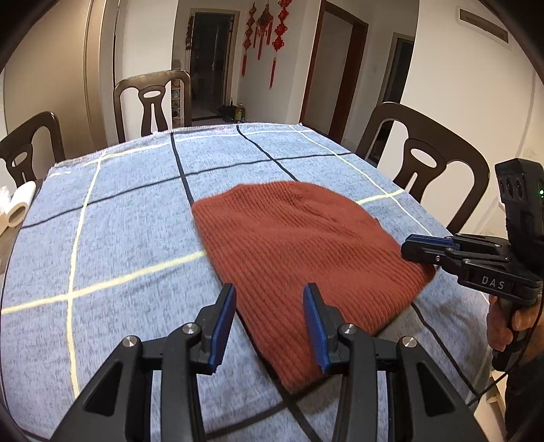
Of the spot at pixel <227, 351> and the spot at pixel <424, 97>, which lies nearer to the camera?
Answer: The spot at pixel <227, 351>.
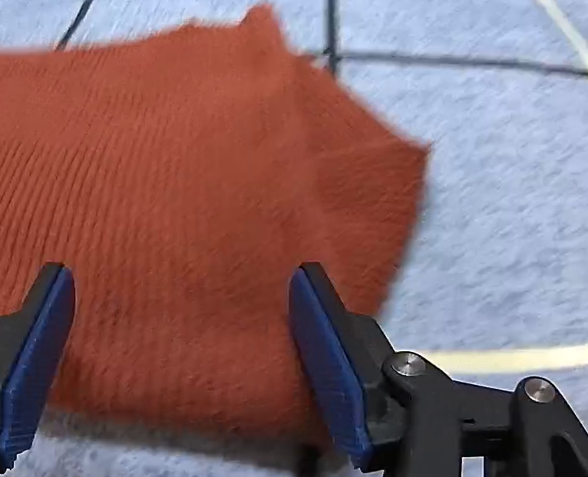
Of the spot at pixel <398, 294> and the spot at pixel <213, 54>, which lies nearer to the camera?
Answer: The spot at pixel <398, 294>.
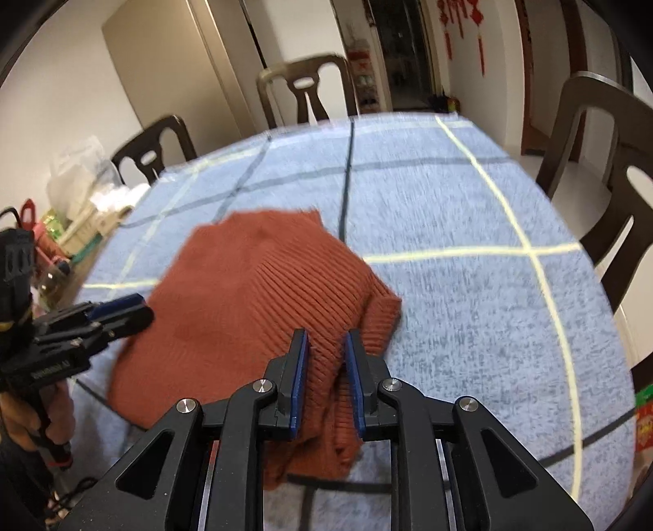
Of the spot at pixel <449, 412> and the spot at pixel <154, 173>, which lies nearer to the camera?
Answer: The spot at pixel <449, 412>.
